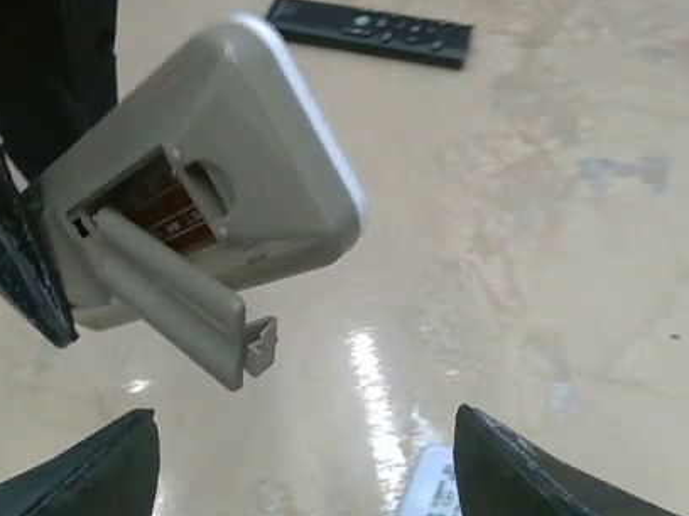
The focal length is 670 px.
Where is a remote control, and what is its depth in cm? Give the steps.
Location: (392, 36)
Edge pixels: (269, 15), (469, 48)
Span in pixels = √((469 - 269)² + (48 - 15)²) = 203 px
True span ≈ 14.8 cm
Distance = focal length × true span / span in pixels = 670 × 14.8 / 203 = 48.8 cm
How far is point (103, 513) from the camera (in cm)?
10.9
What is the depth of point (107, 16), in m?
0.17
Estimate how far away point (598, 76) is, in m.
0.46
